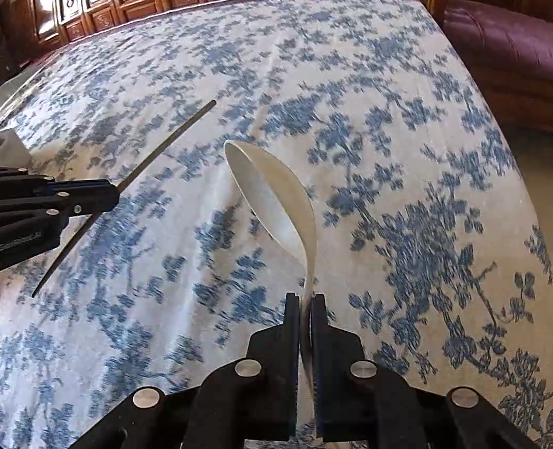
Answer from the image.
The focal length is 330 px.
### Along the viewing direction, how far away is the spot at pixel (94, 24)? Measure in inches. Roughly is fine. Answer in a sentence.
The spot at pixel (94, 24) lies at roughly 49 in from the camera.

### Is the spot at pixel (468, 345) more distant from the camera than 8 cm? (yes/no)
yes

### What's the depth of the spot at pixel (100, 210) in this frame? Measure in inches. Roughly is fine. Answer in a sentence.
From the viewpoint of this photo, the spot at pixel (100, 210) is 8 in away.

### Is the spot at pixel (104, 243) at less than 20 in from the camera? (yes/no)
yes

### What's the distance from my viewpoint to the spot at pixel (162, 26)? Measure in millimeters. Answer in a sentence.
From the viewpoint of this photo, the spot at pixel (162, 26) is 587 mm away.

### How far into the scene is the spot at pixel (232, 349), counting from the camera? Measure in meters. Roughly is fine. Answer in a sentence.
In camera coordinates, the spot at pixel (232, 349) has a depth of 0.17 m.

